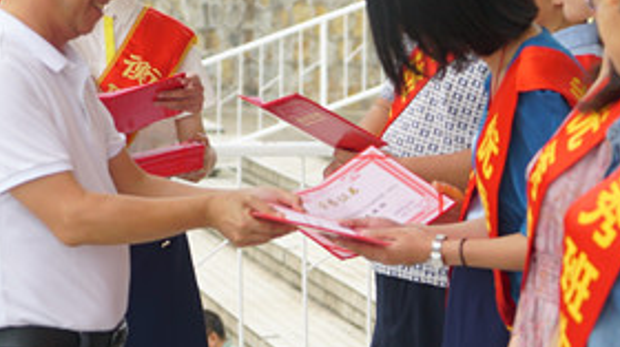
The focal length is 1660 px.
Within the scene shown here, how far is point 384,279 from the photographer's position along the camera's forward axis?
3.05m

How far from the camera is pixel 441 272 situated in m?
2.92

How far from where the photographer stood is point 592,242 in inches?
80.2

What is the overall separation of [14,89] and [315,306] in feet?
22.8

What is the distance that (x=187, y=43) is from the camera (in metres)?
3.63

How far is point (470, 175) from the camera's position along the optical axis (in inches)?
116

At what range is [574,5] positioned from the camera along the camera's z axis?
2492mm

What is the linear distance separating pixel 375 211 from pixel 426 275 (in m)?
0.32

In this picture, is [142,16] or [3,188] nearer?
[3,188]

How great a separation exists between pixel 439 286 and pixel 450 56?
1.47ft

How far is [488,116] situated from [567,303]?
0.61m

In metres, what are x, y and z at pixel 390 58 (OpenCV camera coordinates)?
(0.13, -0.19, 2.77)

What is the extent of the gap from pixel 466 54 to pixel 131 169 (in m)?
0.65

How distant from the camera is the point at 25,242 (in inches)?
96.2

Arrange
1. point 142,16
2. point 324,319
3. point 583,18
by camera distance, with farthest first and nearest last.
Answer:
point 324,319, point 142,16, point 583,18

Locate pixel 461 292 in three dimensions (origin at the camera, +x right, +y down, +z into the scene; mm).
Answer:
(249, 196, 2742)

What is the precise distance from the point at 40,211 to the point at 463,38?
741 mm

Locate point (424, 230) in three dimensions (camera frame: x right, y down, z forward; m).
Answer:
(0.18, 0.09, 2.58)

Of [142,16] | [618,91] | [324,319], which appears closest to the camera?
[618,91]

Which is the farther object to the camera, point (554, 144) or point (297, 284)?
point (297, 284)

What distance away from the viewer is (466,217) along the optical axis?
2.80 metres

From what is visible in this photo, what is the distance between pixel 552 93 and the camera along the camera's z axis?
8.53 ft

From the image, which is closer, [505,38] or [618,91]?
[618,91]
